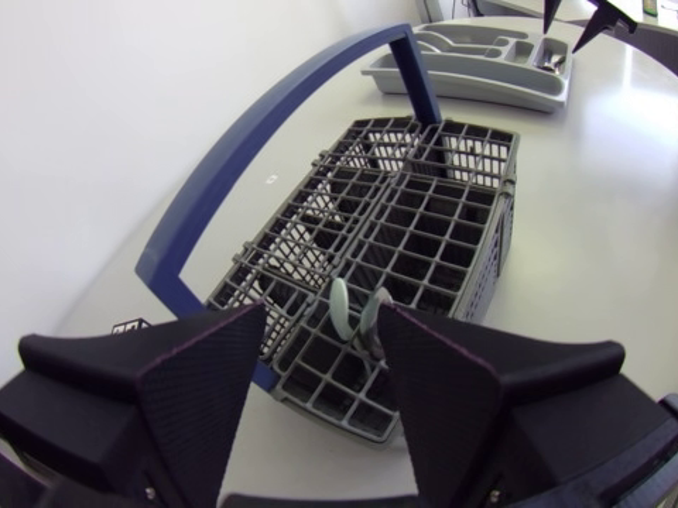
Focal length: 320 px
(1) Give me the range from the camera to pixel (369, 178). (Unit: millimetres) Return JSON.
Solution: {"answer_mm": 218}
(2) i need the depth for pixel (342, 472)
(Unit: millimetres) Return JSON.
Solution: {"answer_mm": 209}
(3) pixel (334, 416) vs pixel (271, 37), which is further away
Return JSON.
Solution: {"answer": "pixel (271, 37)"}
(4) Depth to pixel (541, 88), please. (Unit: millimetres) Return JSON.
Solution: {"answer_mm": 384}
